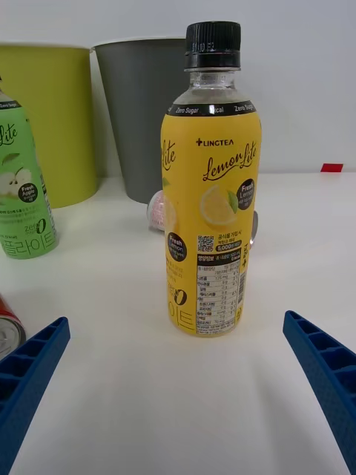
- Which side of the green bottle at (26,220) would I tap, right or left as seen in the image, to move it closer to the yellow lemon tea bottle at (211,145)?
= left
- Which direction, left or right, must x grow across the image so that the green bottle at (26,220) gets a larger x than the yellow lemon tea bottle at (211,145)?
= left
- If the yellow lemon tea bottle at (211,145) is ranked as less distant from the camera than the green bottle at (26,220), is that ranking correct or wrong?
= correct
